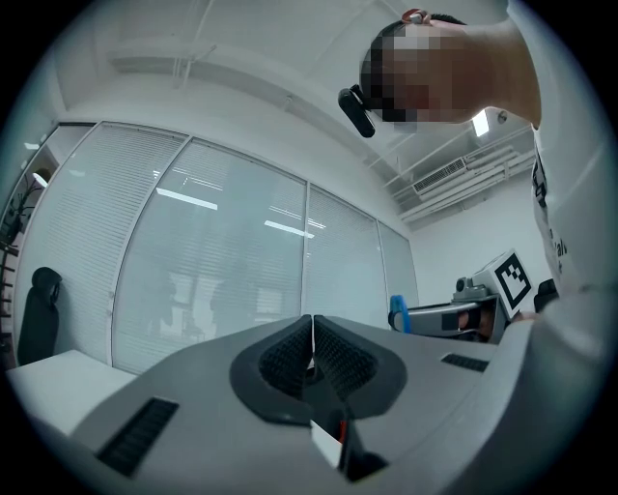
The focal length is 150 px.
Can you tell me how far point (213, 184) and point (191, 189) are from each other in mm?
144

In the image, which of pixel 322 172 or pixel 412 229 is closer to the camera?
pixel 322 172

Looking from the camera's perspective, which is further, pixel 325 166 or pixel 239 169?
pixel 325 166

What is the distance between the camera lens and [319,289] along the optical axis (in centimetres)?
100.4

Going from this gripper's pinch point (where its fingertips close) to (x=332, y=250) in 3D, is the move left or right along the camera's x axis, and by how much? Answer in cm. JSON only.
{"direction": "right", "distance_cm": 17.2}

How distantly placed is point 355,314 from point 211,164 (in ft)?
5.195

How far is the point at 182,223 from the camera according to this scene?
643 millimetres

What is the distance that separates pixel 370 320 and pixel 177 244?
1.552 metres

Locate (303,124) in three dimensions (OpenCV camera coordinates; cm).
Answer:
(-9.3, -156.3, 157.2)

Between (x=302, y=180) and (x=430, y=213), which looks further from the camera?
(x=430, y=213)

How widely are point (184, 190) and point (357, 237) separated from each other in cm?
146.1

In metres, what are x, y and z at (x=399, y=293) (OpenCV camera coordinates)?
(1.111, 0.612, 1.621)

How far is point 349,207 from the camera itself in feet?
4.943

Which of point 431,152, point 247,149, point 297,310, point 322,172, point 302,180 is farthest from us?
point 431,152

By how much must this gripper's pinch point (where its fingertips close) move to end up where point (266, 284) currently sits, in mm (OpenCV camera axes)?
(-272, 182, 712)

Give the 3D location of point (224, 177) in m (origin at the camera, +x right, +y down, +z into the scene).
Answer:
(-0.582, -0.455, 0.849)

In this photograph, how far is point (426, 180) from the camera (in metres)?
1.742

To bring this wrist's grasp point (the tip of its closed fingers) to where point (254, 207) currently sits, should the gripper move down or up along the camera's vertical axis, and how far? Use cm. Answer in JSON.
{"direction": "up", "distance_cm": 30.3}

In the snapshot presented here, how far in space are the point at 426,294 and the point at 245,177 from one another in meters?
2.799

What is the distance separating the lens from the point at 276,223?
0.978 metres

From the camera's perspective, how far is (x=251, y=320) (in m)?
0.717

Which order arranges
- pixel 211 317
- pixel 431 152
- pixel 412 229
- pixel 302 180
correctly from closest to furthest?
pixel 211 317 → pixel 302 180 → pixel 431 152 → pixel 412 229

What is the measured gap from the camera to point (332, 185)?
1.456 meters

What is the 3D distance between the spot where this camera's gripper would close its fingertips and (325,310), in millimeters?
970

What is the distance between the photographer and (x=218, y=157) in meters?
0.856

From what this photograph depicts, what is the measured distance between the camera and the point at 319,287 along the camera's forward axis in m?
1.010

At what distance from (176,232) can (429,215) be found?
10.943 feet
